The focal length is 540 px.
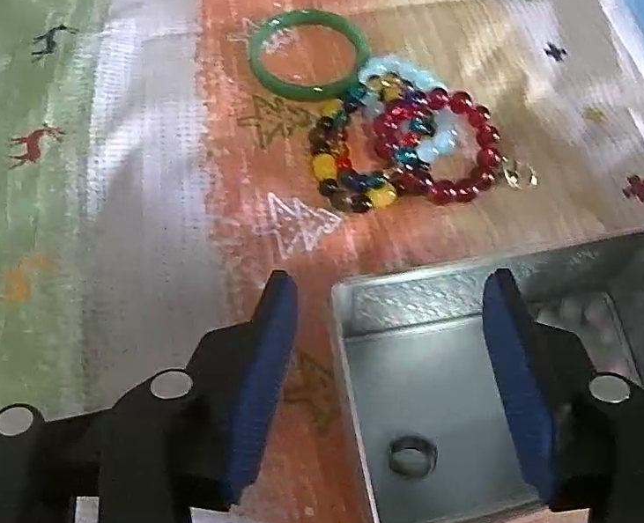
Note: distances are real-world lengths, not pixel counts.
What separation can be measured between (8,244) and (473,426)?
24.0 centimetres

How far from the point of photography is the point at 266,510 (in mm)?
205

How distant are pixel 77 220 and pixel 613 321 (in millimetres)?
267

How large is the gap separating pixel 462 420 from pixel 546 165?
15.1cm

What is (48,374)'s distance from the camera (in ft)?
0.730

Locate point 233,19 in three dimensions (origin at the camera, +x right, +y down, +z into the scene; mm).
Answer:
(-61, -154, 323)

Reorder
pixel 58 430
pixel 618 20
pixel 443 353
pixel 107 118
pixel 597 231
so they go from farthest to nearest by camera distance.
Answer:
pixel 618 20 > pixel 107 118 > pixel 597 231 > pixel 443 353 > pixel 58 430

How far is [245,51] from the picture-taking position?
0.313 metres

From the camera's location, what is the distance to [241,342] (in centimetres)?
9.3

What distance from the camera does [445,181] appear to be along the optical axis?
0.887ft

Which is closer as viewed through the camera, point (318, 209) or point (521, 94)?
point (318, 209)

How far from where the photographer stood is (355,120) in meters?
0.290

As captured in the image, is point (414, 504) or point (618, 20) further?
point (618, 20)

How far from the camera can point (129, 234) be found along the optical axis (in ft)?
0.832

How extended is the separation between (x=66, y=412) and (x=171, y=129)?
158 millimetres

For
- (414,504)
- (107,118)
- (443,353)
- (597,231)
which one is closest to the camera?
(414,504)

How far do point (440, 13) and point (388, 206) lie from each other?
0.151 m

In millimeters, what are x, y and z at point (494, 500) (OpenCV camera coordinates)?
(69, 105, 207)

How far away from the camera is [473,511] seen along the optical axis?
0.205 m

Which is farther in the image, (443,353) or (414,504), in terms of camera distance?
(443,353)

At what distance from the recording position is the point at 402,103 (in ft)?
0.921

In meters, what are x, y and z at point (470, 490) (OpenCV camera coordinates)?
(0.059, 0.100, 0.210)

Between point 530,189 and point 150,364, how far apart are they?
0.690ft
